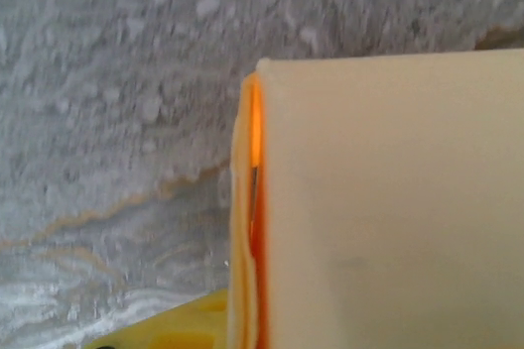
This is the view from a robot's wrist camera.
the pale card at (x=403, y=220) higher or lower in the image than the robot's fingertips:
higher
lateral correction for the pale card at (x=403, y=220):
right
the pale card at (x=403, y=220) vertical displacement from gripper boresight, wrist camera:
0.040 metres up
